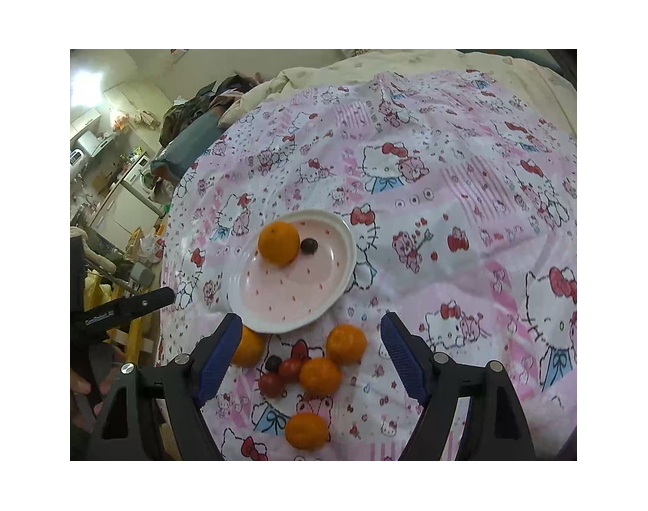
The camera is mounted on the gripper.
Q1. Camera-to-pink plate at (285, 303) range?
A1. Maybe 28.0 centimetres.

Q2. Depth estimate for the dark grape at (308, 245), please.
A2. Maybe 30.8 centimetres.

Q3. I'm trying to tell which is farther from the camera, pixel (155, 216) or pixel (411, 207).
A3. Pixel (155, 216), it's more distant.

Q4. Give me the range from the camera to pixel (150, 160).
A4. It's about 197.9 centimetres away.

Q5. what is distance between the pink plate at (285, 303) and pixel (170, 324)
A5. It's about 26.8 centimetres.

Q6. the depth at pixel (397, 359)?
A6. Its depth is about 8.8 centimetres.

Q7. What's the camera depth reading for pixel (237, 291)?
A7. Somewhere near 29.9 centimetres.

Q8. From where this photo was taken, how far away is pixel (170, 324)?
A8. It's 32.7 centimetres away.

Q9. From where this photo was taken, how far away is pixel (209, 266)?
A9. The camera is 36.3 centimetres from pixel (209, 266).

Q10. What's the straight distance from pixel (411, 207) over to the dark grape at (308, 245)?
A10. That's roughly 15.5 centimetres.

